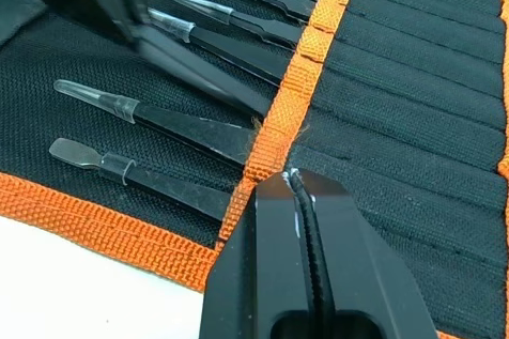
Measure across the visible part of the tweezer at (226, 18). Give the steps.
Real size: about 4.3 cm
Edges: (185, 6), (299, 39)
Size in the image = sqrt((299 - 185)^2 + (39 - 6)^2) = 119 px
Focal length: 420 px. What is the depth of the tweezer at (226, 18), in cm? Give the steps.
Depth = focal length * real size / size in the image = 420 * 4.3 / 119 = 15.2 cm
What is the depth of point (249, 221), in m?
0.07
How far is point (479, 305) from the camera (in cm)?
9.8
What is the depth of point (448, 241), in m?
0.10
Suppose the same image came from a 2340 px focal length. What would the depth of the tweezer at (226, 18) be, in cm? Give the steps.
Depth = focal length * real size / size in the image = 2340 * 4.3 / 119 = 84.6 cm
